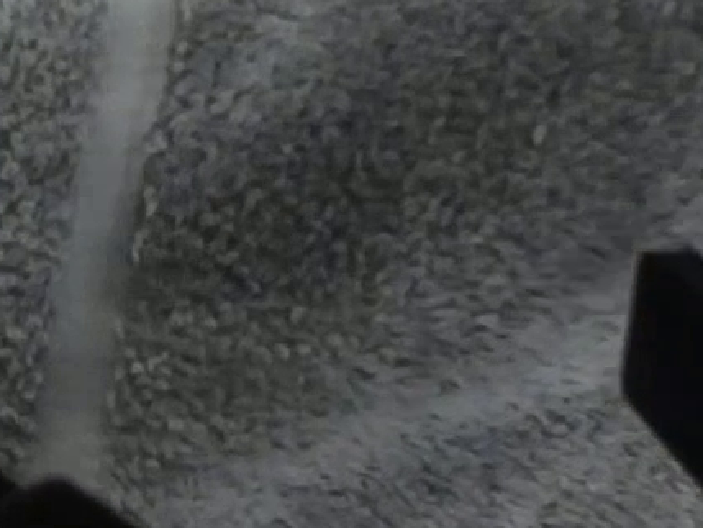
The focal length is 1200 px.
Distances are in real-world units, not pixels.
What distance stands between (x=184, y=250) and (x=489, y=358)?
0.05m

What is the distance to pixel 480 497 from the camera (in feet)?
0.72

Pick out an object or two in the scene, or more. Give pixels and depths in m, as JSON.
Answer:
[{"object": "cloth", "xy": [453, 71], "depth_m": 0.188}]

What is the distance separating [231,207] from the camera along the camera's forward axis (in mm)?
189

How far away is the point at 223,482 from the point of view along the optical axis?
8.18 inches

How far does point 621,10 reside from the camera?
0.622ft

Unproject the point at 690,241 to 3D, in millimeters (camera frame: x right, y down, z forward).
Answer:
(53, -4, 206)

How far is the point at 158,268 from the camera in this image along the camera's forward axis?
7.47 inches

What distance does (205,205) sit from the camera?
188 mm

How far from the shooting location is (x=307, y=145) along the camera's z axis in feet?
0.62

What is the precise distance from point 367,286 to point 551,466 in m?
0.05

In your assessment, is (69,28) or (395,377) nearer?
(69,28)

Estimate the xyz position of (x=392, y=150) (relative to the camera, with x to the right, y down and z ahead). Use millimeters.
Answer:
(6, -18, 191)

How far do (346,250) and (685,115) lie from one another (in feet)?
0.18

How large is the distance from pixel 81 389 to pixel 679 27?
0.11 metres

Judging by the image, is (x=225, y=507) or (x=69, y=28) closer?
(x=69, y=28)

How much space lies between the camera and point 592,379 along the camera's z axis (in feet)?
0.70
